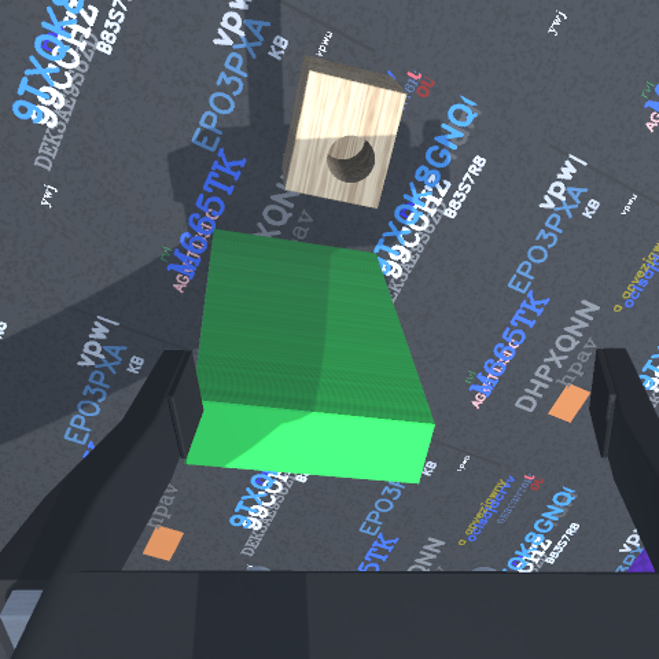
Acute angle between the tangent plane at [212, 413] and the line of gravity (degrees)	90 degrees
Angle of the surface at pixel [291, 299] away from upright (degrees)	0 degrees
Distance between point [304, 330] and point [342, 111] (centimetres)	12 cm
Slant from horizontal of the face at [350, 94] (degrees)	0 degrees
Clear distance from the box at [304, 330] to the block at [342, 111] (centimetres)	5 cm
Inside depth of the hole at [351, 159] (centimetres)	5 cm
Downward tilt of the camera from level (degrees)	63 degrees
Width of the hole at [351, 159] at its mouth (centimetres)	3 cm
